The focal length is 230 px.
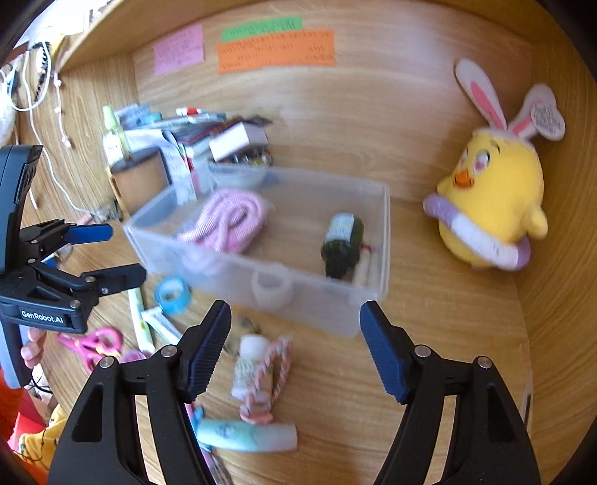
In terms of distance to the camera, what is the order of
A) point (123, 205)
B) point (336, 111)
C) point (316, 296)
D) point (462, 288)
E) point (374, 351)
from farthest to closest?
point (123, 205), point (336, 111), point (462, 288), point (316, 296), point (374, 351)

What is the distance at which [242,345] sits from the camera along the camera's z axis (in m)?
0.16

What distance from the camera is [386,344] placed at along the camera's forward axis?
0.08m

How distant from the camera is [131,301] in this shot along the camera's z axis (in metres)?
0.20

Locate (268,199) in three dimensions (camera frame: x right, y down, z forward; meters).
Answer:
(-0.035, -0.068, 0.315)

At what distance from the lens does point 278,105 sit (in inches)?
13.04

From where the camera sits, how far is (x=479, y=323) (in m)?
0.18

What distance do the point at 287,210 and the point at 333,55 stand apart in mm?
249

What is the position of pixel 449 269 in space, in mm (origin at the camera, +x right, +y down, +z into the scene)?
(194, 27, 241)

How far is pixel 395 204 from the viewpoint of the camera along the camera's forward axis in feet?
1.15

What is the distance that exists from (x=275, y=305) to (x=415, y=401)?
6.06 inches

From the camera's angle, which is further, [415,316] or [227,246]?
[227,246]

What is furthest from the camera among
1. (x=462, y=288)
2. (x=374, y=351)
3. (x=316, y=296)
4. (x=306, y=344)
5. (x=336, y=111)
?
(x=336, y=111)

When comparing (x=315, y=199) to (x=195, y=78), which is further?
(x=195, y=78)

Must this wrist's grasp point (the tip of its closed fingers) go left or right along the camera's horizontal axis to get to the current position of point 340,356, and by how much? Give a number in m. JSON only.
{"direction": "right", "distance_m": 0.038}

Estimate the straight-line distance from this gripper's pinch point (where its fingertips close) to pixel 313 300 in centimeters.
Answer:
4.0

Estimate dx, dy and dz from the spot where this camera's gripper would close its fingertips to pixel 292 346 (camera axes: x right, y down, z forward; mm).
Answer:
(-3, 49, 58)

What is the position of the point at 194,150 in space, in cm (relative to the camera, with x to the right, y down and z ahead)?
(-15.9, -15.6, 32.1)

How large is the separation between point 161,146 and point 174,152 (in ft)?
0.08

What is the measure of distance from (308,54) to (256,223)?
10.66 inches

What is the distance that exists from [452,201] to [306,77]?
27.4 centimetres

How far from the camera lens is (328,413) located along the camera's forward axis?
5.60 inches

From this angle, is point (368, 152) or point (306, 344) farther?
point (368, 152)

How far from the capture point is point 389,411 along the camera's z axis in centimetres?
13.7

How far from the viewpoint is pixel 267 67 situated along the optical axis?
288 millimetres

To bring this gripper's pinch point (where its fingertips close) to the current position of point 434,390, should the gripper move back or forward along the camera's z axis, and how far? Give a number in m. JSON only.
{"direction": "back", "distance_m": 0.079}

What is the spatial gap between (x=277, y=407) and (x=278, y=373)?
29 millimetres
